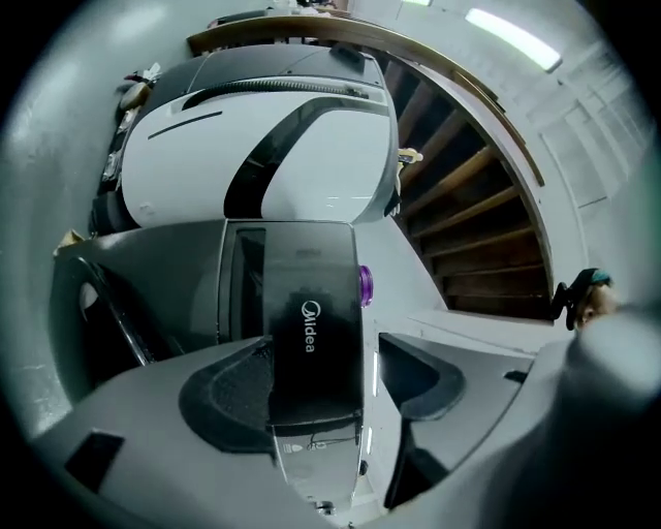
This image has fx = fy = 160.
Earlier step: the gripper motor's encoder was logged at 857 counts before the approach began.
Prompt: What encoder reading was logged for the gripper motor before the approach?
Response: 857 counts

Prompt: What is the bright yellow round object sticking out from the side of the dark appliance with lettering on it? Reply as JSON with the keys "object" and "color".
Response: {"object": "a round knob-like object, not yellow as asked", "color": "purple"}

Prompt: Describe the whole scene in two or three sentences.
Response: A wide fisheye view shows a dark panel with a printed logo between the dark-padded jaws of a gripper, next to a large white and grey machine. A wooden slatted structure curves behind it on the right, and part of a person's head is visible at the right edge. The room has a pale floor and bright ceiling lights.

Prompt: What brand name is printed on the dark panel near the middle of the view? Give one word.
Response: Midea

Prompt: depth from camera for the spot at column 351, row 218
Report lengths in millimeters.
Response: 500 mm.

